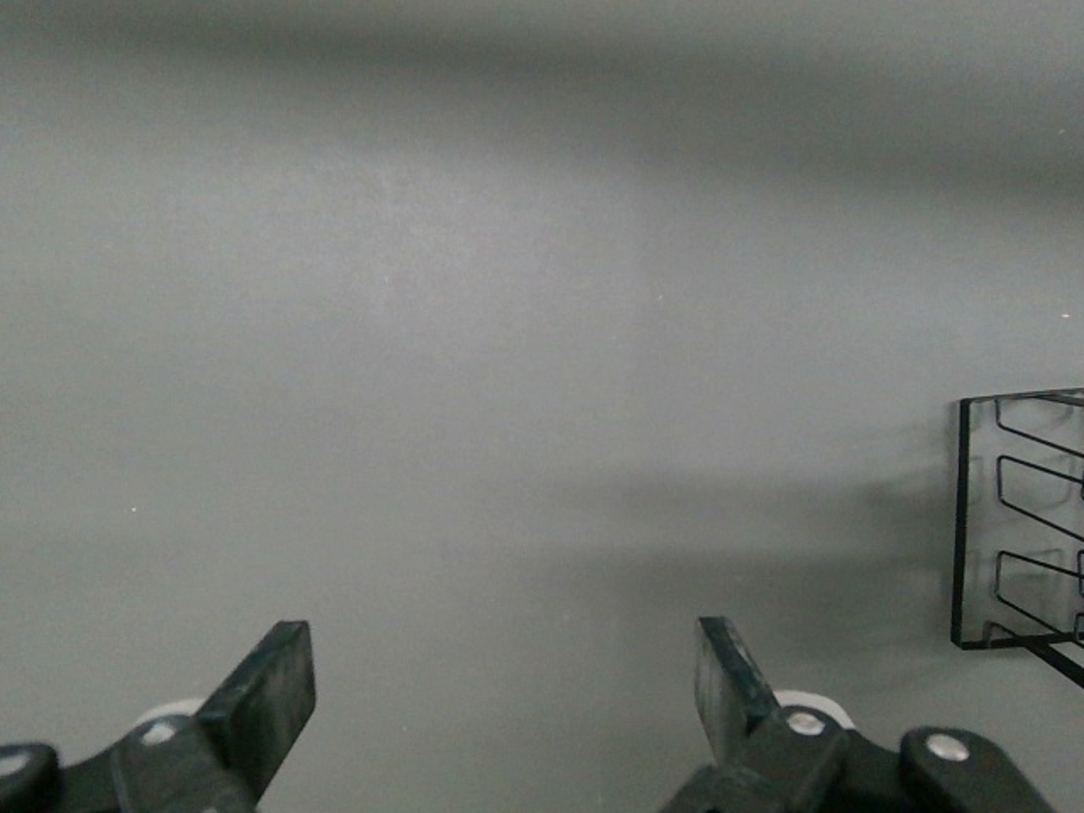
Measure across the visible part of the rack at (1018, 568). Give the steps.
Physical span ≈ 22.6 cm
Edges: (1017, 393), (1017, 646)
Span in pixels = 646 - 393 = 253 px
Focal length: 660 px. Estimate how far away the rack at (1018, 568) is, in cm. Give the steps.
Distance = focal length · physical span / span in pixels = 660 · 22.6 / 253 = 59.0 cm
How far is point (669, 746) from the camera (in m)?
0.60
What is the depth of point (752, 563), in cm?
58.0
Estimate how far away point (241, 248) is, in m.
0.55
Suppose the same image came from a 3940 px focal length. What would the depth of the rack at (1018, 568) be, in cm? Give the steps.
Distance = focal length · physical span / span in pixels = 3940 · 22.6 / 253 = 352.0 cm
